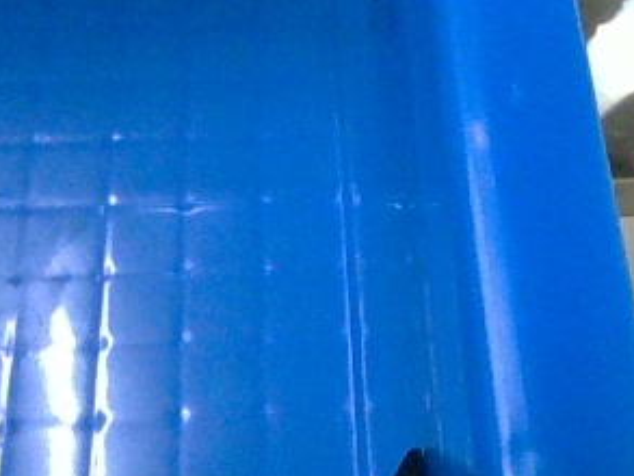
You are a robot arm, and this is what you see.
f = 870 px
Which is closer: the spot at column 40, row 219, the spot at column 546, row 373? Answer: The spot at column 546, row 373
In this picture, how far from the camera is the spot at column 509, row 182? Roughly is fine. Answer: 8 cm
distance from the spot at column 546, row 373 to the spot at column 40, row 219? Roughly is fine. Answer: 21 cm
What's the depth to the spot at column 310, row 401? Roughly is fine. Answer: 22 cm
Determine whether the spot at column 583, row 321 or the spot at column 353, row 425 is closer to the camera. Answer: The spot at column 583, row 321
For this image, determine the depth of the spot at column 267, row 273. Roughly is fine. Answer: 24 cm
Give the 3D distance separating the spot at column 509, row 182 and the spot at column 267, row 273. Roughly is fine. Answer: 16 cm
